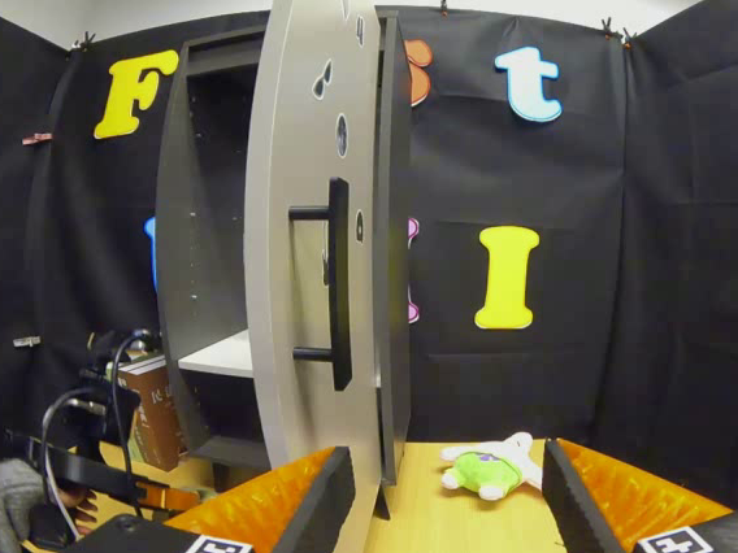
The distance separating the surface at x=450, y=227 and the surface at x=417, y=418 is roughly 63.8 cm.
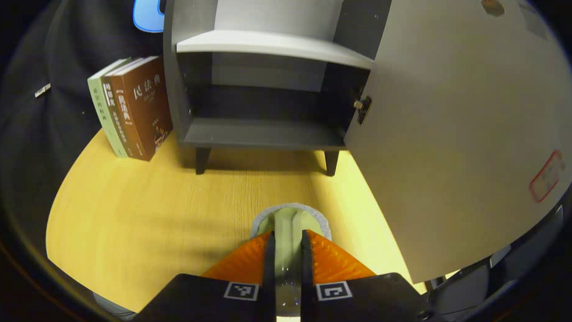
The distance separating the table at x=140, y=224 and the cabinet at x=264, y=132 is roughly 34.9 cm.
